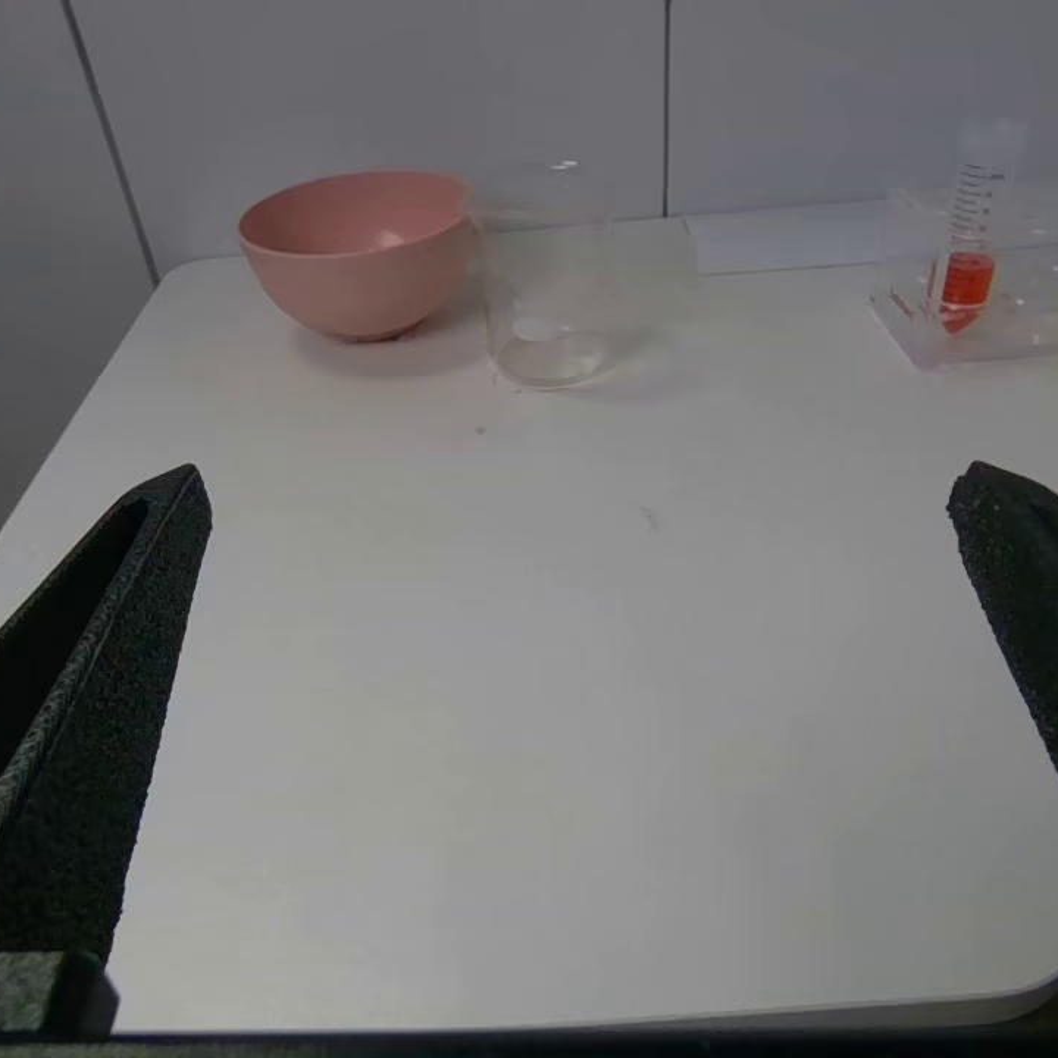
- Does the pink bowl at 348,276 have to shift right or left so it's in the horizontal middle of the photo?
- Right
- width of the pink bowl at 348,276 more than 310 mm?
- No
